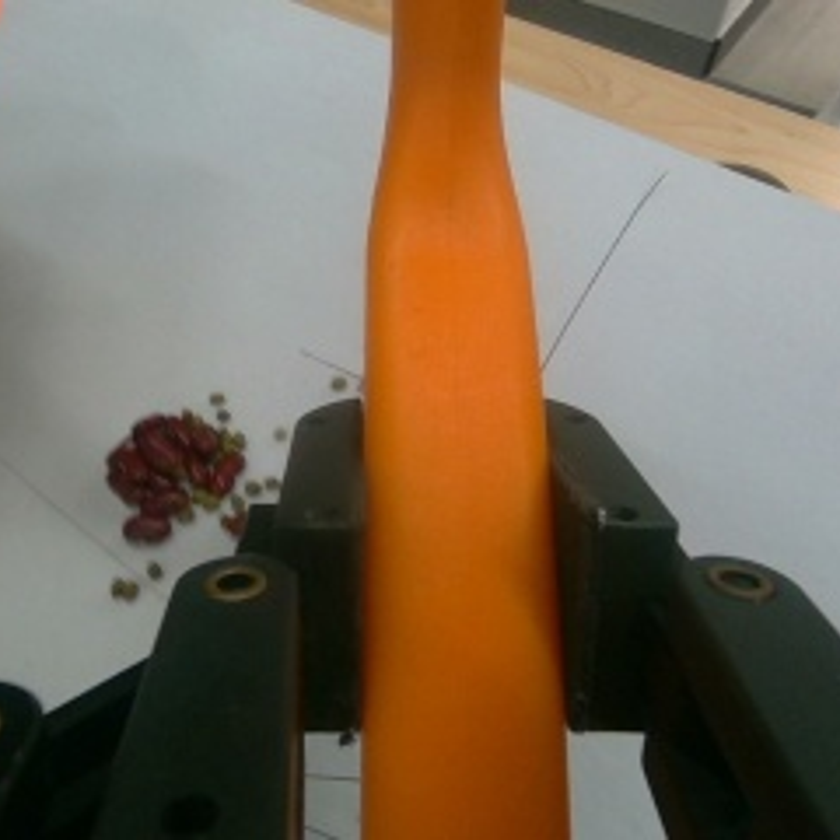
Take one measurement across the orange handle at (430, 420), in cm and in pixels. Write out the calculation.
Physical span ≈ 2.1 cm
Edge pixels: (369, 420), (540, 420)
Span in pixels = 540 − 369 = 171 px
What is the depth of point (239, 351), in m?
0.278
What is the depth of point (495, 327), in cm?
9.9
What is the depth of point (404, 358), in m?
0.097
